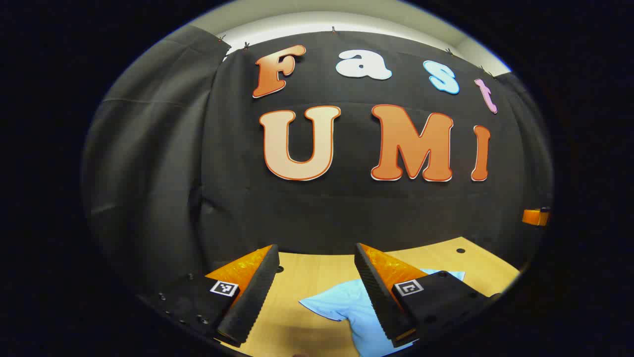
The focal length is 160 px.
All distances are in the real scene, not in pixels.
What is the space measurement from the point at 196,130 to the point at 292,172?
50.6cm

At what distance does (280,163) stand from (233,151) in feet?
0.791

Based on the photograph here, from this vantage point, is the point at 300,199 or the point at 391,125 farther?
the point at 300,199

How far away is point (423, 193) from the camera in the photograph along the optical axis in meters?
0.510

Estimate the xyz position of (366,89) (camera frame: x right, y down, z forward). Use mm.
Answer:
(196, -420, 516)

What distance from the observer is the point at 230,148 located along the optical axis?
2.068ft

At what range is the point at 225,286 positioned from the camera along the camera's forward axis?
6.0 centimetres

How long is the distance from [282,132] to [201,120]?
414 mm

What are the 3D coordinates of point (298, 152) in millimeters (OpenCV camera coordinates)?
(-78, -131, 615)

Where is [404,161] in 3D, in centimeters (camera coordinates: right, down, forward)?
(31.0, -8.5, 50.6)

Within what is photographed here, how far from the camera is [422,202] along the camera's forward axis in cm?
51.7

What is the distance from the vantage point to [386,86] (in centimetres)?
49.3

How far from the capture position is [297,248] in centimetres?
66.1

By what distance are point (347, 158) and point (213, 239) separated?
728mm

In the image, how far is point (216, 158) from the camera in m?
0.601

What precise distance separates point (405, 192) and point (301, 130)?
1.600 ft

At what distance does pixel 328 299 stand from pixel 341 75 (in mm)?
927

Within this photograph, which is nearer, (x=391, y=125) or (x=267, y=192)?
(x=391, y=125)

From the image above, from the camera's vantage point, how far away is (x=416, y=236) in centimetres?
55.7

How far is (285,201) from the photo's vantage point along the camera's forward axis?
64.9 centimetres
